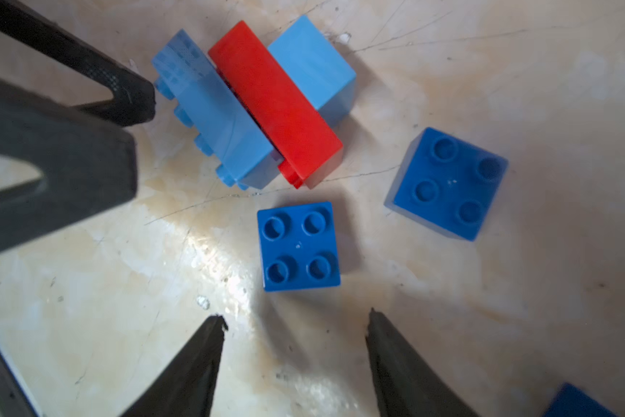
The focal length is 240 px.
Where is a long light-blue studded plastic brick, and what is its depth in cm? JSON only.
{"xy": [230, 137], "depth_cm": 9.5}
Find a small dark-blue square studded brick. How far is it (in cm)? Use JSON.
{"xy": [295, 230], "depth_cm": 10.1}
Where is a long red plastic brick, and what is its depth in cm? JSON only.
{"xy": [291, 122], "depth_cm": 9.3}
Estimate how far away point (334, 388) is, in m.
0.111
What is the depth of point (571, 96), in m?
0.107
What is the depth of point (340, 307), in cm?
11.4
